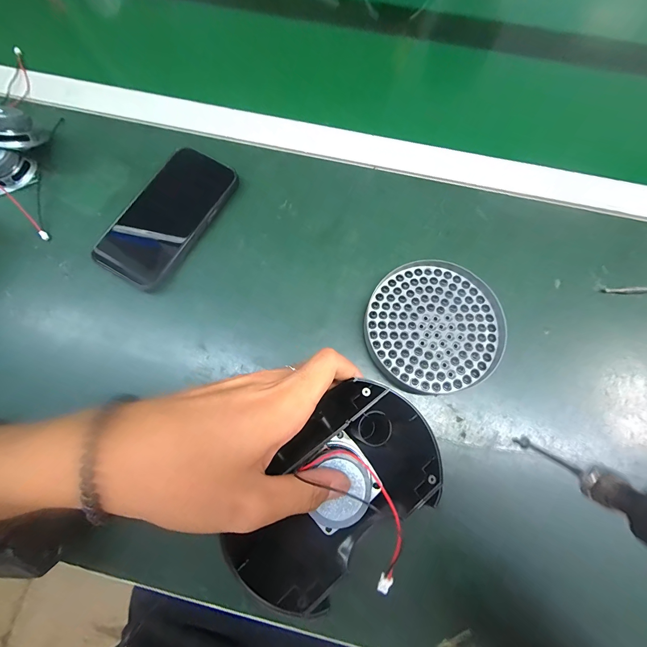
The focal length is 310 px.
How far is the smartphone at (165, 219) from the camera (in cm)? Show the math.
Edges: (211, 158), (121, 277)
True size parallel to the image plane ≈ 14.4 cm
Size in pixels = √((211 − 121)² + (277 − 158)²) = 149 px
Depth = focal length × true size / size in pixels = 310 × 14.4 / 149 = 30.0 cm
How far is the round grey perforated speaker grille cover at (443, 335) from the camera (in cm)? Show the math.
Edges: (363, 327), (506, 327)
True size parallel to the image plane ≈ 12.5 cm
Size in pixels = 506 − 363 = 143 px
Depth = focal length × true size / size in pixels = 310 × 12.5 / 143 = 27.1 cm
